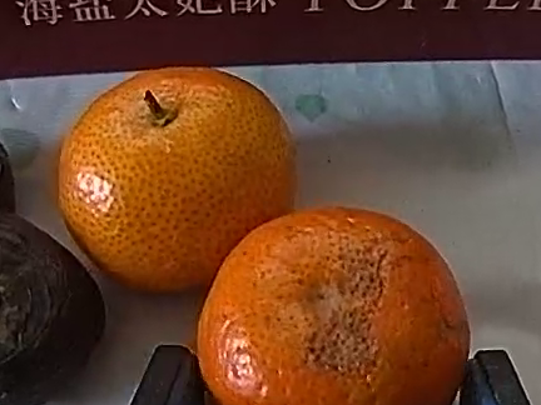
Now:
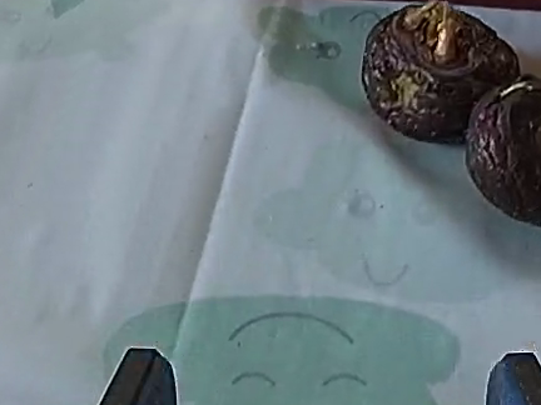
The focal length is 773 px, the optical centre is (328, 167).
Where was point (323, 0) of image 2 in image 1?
out of view
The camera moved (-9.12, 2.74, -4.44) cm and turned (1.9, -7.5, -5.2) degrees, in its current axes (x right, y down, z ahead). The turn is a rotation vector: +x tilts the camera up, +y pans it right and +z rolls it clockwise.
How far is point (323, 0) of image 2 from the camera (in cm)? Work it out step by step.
Same point in image 1: out of view, so can't triangulate
Estimated depth ~ 22.6 cm
